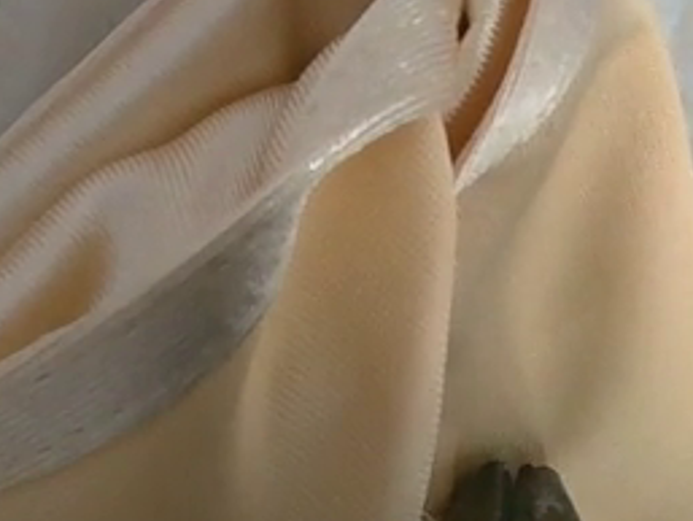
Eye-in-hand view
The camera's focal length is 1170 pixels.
<question>What is the distance between the camera and the point at <500, 419> in inches? Leave out the unit.</question>
<answer>5.2</answer>
<question>If I'm looking through this camera, how far away is the point at <136, 465> in inches? Leave out the unit.</question>
<answer>4.0</answer>
<question>How far is the point at <82, 352> from where the picture was taken in inches? Leave out the unit.</question>
<answer>3.7</answer>
<question>what is distance of the point at <211, 141> to the camera
[inches] Leave out the unit.</question>
<answer>4.2</answer>
